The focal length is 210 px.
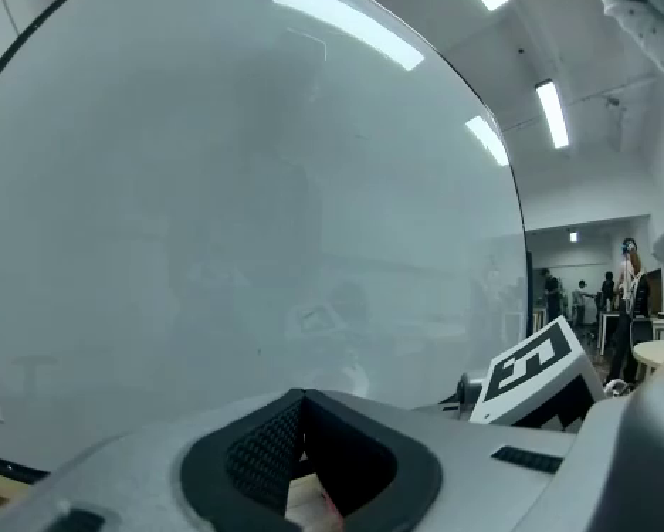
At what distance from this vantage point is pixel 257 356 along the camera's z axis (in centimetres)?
13.6

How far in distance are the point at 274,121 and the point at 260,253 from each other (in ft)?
0.397

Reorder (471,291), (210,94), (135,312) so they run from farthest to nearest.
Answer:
(471,291) > (210,94) > (135,312)

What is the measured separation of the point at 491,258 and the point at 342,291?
39.9 centimetres

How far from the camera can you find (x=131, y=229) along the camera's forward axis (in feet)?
0.333

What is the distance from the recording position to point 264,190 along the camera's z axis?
156 millimetres

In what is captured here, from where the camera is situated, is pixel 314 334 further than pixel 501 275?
No

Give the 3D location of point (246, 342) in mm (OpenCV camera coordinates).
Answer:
(-58, 53, 134)

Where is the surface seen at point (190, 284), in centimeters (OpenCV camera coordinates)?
(-9.0, 1.1, 11.9)

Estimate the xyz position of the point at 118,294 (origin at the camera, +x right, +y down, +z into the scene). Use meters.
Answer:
(-0.129, 0.015, 0.093)

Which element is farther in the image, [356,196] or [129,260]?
[356,196]

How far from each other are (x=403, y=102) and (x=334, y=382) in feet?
1.290

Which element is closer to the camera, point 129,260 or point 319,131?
point 129,260

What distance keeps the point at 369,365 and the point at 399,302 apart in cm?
7.3

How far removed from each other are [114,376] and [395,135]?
1.215 ft

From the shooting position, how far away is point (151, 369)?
0.317 ft

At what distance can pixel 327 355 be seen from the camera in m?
0.168

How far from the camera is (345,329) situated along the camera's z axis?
181mm

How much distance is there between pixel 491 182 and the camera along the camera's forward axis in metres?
0.490

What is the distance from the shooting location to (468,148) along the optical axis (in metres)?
0.429

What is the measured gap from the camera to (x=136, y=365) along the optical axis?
92 mm

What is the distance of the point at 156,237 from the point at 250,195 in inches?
2.85

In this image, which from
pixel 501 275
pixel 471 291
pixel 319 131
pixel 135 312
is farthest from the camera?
pixel 501 275
